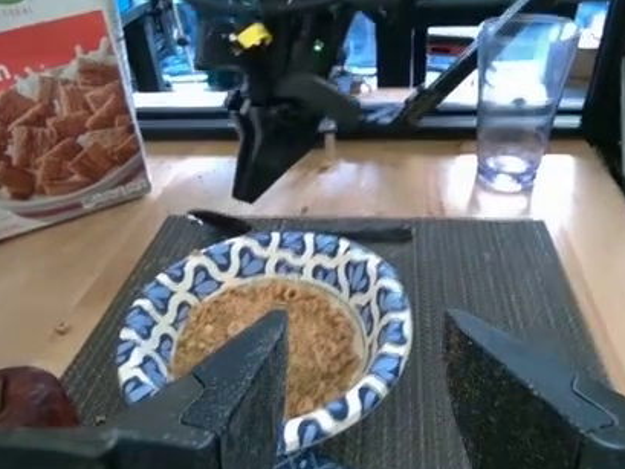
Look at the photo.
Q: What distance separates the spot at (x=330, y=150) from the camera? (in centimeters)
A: 59.8cm.
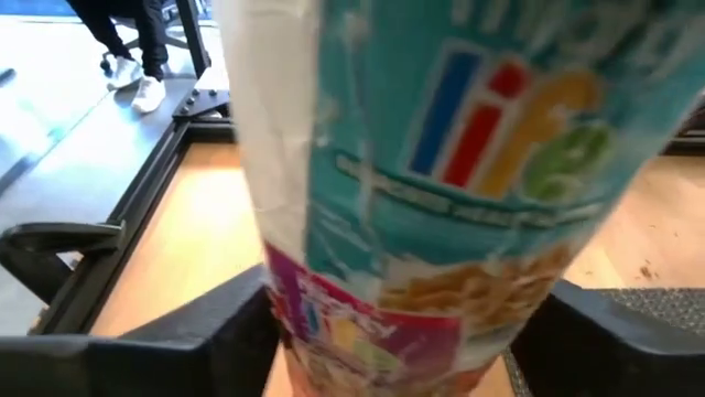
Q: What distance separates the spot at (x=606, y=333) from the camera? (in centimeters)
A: 6.0cm.
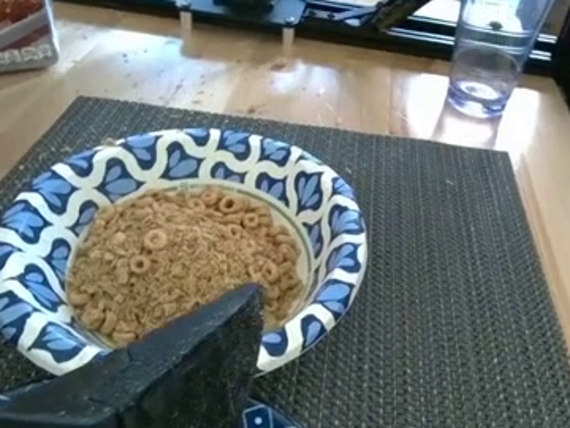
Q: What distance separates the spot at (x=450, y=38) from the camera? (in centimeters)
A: 54.9cm.
